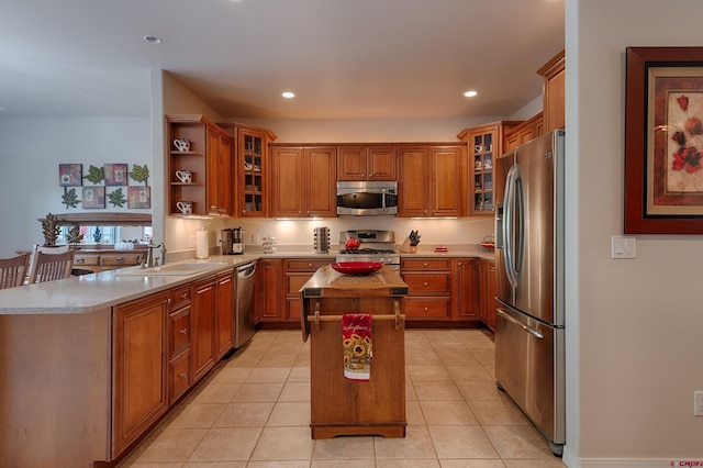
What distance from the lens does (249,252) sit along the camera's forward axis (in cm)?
515

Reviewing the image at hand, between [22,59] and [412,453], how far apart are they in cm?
465

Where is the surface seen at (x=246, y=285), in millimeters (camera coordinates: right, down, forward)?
(-1155, 563, 4023)

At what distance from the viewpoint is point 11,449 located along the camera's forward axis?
1.81 meters

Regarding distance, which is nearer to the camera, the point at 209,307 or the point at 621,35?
the point at 621,35

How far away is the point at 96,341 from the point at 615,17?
122 inches

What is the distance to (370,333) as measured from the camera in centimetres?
212

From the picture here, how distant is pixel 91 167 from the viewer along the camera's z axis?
5305mm

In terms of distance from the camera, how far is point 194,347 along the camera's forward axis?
2.81 metres

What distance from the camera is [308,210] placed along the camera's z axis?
4.94 meters

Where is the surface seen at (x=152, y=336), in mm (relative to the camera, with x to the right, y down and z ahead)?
(-1202, 619, 2203)

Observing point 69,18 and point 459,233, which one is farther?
point 459,233

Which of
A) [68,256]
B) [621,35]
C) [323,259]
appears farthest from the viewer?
[323,259]

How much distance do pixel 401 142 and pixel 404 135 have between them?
0.55 ft

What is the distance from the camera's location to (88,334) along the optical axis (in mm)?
1817

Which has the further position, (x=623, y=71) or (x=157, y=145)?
(x=157, y=145)

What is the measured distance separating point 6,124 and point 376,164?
531cm

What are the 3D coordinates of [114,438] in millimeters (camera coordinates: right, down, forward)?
(-1187, 1027, 1832)

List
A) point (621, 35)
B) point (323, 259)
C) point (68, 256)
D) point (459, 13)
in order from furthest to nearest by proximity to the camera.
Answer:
1. point (323, 259)
2. point (68, 256)
3. point (459, 13)
4. point (621, 35)

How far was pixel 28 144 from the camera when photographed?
17.2 ft

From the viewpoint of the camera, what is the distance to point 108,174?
17.5 feet

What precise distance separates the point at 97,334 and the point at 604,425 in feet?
8.61

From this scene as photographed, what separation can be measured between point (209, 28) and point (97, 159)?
3.63 m
